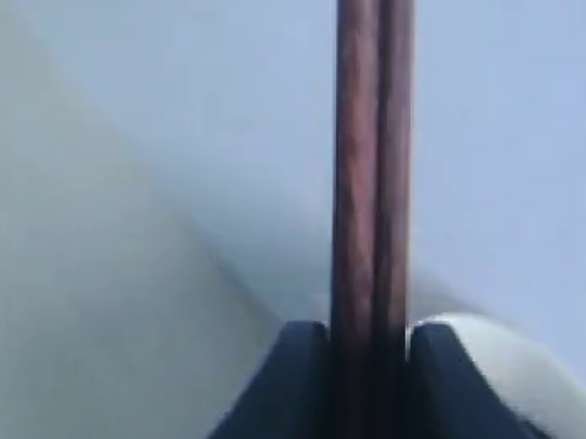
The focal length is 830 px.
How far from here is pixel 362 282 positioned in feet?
0.36

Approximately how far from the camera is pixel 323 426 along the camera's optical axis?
8.9cm

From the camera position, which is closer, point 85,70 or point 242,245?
point 242,245

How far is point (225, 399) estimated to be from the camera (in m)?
0.51

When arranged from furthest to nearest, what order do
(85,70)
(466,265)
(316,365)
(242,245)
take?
(85,70) → (242,245) → (466,265) → (316,365)

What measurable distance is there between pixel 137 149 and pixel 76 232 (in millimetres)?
94

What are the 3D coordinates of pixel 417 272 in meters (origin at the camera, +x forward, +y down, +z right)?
(0.464, 0.030, 0.070)

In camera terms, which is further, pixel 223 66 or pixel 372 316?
pixel 223 66

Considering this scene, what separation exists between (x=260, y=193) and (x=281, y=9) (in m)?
0.12

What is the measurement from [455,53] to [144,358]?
0.866 ft

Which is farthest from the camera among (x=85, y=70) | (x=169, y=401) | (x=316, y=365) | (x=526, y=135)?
(x=85, y=70)

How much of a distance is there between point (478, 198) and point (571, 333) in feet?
0.26

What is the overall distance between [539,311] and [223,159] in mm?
244

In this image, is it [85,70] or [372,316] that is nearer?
[372,316]

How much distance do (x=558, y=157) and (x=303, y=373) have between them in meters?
0.30

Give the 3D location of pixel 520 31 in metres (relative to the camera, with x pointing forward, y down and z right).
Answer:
(0.363, -0.085, 0.103)

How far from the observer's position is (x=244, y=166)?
0.55 metres

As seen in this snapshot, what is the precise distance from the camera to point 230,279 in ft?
1.91

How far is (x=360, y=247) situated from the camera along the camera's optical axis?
108mm

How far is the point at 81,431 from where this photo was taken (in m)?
0.47

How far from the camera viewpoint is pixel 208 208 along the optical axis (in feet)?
1.94

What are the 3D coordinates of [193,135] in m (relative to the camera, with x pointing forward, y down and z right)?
(0.581, -0.058, -0.069)

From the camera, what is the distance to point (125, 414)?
48.9 centimetres
